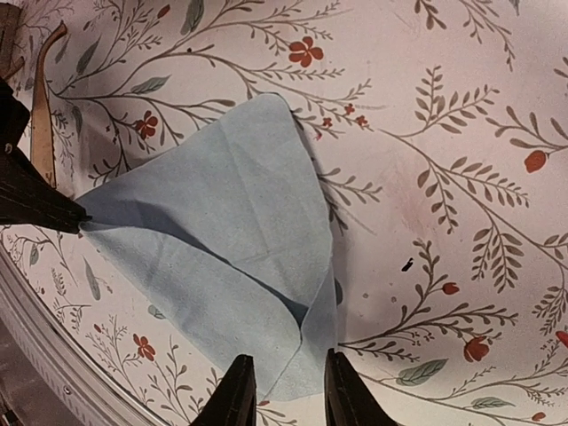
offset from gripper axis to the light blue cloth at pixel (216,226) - Left 0.032 m, then up 0.025 m.
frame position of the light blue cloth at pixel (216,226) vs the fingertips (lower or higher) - Higher.
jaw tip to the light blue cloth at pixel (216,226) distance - 0.067 m.
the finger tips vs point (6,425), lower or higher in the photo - Higher.
